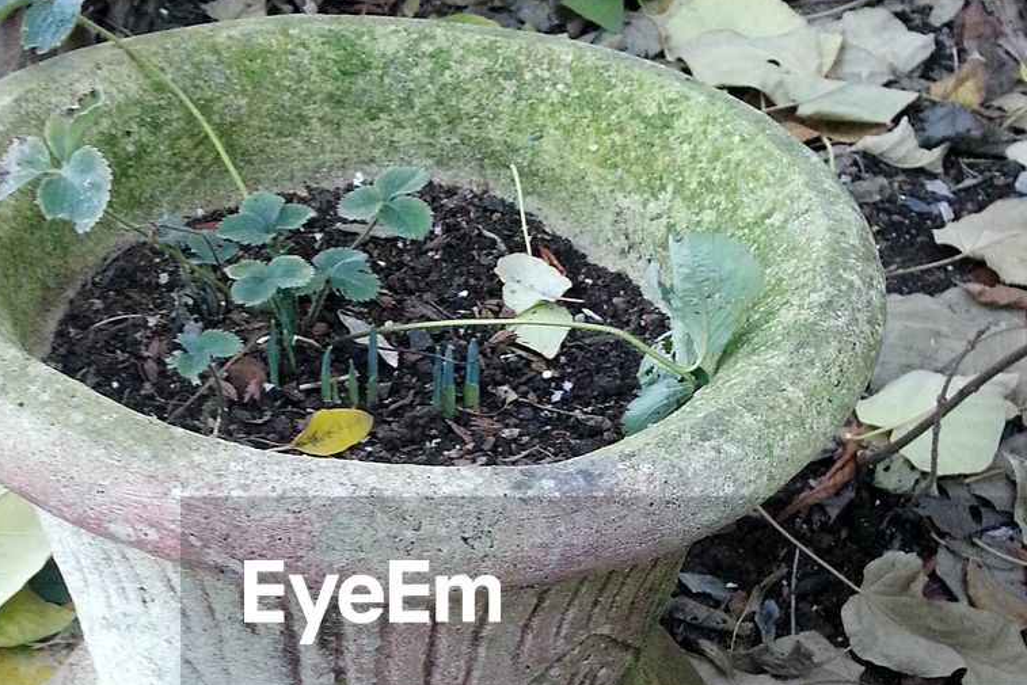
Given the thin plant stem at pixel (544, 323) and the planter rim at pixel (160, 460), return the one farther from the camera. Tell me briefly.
The thin plant stem is deeper.
